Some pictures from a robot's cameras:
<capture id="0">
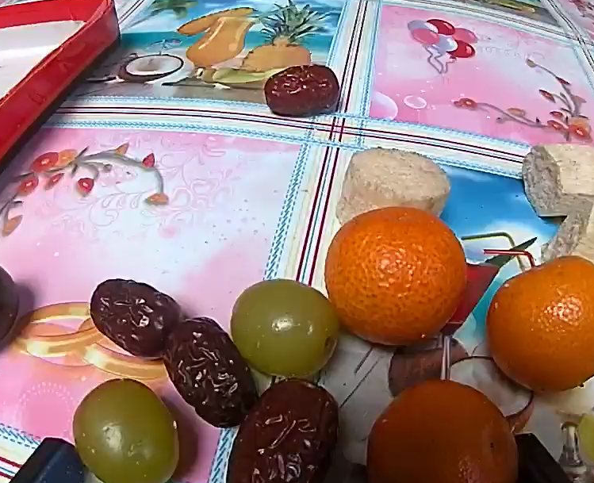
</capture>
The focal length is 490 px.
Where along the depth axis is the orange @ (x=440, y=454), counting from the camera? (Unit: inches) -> 3.2 inches.
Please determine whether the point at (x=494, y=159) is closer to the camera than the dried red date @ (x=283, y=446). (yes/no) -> No.
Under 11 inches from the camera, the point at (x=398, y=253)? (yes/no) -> Yes.
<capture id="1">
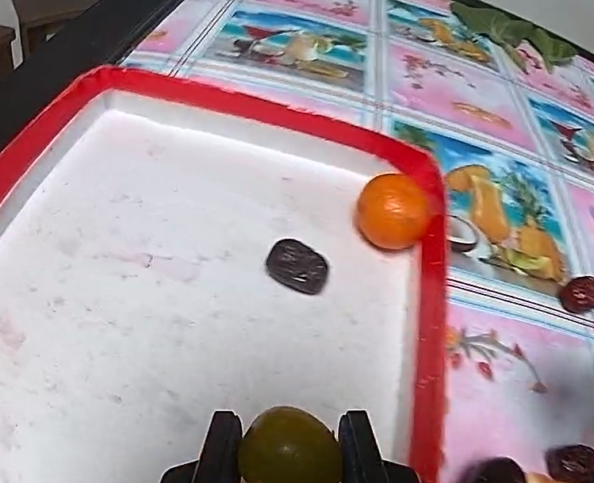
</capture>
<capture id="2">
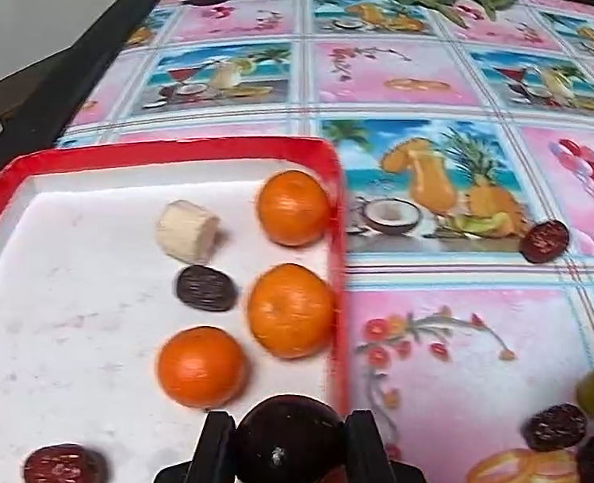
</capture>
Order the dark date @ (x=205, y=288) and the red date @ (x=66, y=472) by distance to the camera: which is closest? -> The red date.
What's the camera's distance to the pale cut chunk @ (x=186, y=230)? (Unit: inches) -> 8.7 inches.
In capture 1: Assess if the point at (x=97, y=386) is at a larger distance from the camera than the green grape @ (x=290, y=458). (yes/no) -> Yes.
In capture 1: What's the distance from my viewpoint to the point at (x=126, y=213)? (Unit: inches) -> 8.8 inches.
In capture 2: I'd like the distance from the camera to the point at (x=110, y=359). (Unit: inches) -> 7.9 inches.
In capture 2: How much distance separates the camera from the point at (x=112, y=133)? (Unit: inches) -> 13.4 inches.
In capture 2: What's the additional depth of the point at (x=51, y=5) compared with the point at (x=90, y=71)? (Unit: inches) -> 29.3 inches.
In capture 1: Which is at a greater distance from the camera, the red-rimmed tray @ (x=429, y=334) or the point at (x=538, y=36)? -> The point at (x=538, y=36).
